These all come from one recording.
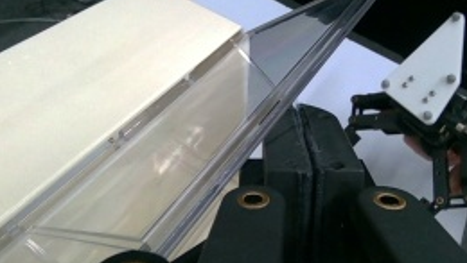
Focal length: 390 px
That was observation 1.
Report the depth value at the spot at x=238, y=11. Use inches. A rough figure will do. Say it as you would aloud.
Twenty-six inches
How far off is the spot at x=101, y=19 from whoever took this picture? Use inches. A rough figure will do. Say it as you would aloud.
Seven inches
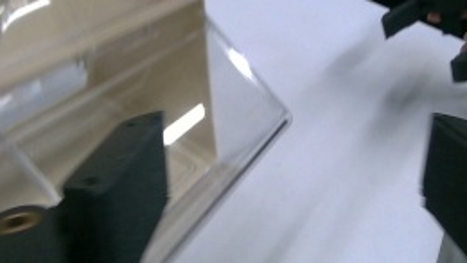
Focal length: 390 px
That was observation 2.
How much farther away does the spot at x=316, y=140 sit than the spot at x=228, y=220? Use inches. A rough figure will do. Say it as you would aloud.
Three inches
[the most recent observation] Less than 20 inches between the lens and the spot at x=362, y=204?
Yes
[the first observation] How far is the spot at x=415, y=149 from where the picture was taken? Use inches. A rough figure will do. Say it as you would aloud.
Fifteen inches
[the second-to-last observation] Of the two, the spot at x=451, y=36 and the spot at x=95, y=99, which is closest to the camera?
The spot at x=95, y=99
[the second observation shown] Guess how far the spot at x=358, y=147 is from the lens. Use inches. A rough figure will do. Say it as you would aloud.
Fourteen inches
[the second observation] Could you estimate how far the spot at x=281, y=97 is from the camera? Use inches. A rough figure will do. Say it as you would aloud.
Fifteen inches
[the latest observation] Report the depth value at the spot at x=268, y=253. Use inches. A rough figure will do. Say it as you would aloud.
Ten inches
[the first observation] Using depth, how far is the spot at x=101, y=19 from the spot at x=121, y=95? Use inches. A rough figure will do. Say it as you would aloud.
Two inches
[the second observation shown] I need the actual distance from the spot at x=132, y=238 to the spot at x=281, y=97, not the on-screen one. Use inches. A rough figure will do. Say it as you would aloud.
Thirteen inches
